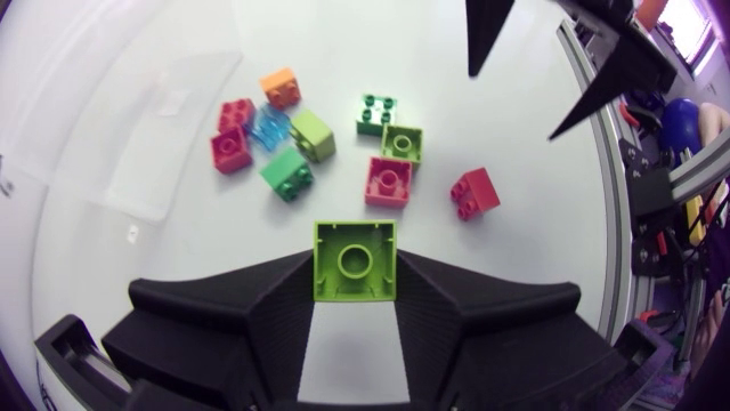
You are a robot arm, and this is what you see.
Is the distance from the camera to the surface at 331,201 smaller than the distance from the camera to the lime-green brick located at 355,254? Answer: No
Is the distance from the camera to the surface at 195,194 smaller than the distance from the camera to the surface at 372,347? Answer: No
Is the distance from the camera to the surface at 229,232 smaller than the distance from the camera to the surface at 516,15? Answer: Yes
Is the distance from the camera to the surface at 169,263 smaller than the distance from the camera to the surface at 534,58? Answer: Yes
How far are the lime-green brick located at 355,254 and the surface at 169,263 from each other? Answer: I'd say 19.3 centimeters.
